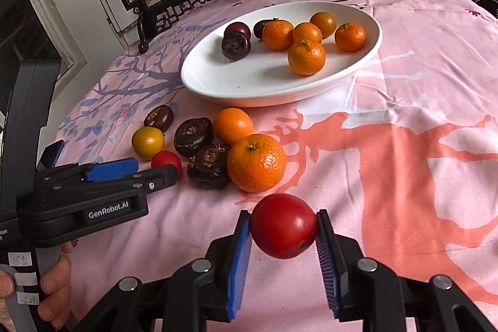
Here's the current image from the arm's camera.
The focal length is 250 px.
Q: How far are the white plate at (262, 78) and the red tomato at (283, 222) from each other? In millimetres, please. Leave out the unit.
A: 216
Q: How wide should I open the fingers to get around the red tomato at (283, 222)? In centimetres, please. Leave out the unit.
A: 3.0
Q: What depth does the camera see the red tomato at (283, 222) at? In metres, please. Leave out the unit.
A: 0.104
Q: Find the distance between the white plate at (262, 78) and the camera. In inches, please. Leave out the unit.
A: 11.2
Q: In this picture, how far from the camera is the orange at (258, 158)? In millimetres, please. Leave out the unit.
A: 179
